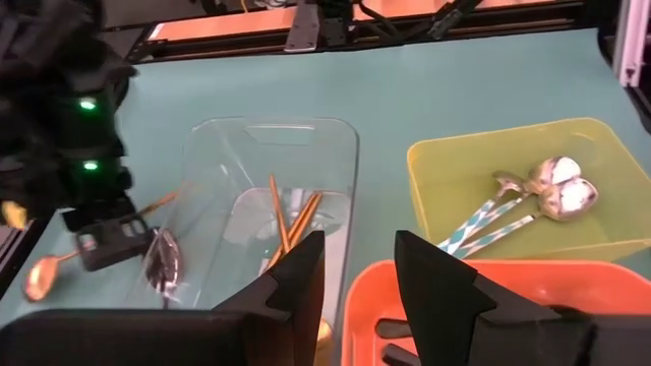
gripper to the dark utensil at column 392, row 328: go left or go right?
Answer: Right
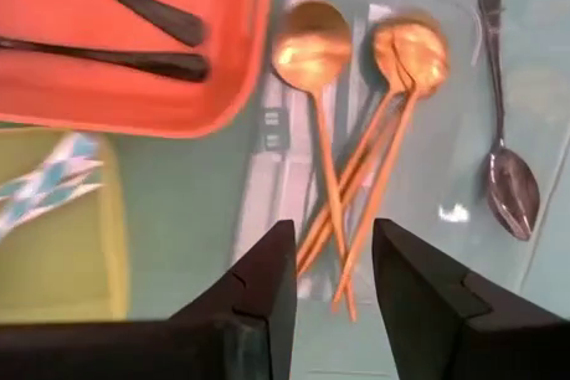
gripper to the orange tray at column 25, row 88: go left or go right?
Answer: Left
